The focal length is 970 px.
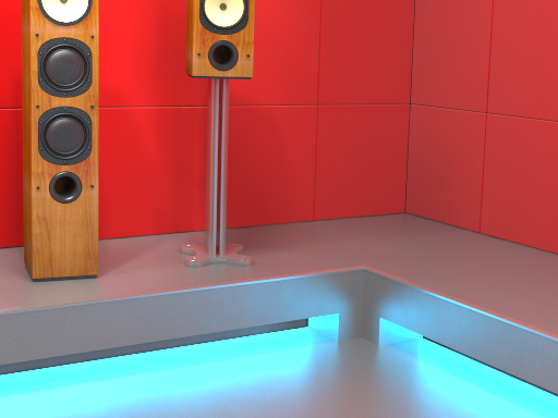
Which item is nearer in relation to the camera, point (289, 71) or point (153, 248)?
point (153, 248)

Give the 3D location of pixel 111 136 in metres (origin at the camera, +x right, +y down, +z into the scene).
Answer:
(-0.62, -0.27, 3.63)

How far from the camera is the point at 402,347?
3.29m

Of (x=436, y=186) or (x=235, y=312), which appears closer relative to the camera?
(x=235, y=312)

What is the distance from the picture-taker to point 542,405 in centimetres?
280

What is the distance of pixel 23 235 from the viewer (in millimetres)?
3520

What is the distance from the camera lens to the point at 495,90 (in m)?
3.85

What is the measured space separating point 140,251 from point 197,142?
21.9 inches

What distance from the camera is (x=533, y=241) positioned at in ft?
12.2

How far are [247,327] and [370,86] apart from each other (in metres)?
1.48

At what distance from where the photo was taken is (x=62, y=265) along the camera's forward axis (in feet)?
10.0

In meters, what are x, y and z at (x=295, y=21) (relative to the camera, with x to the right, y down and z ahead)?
(0.07, -0.77, 3.95)

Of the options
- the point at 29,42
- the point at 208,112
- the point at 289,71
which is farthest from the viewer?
the point at 289,71

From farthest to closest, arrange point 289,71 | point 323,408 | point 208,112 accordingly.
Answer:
point 289,71 > point 208,112 > point 323,408

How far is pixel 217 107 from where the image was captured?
3264mm

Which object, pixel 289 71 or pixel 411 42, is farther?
pixel 411 42

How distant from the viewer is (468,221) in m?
4.05

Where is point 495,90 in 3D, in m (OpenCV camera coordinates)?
(0.87, -0.48, 3.85)

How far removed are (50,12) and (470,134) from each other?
1.86 metres

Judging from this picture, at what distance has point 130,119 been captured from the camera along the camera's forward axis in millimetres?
3651

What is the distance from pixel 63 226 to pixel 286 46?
4.44 feet

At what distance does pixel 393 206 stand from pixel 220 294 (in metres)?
1.51

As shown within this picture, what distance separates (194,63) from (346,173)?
1217mm
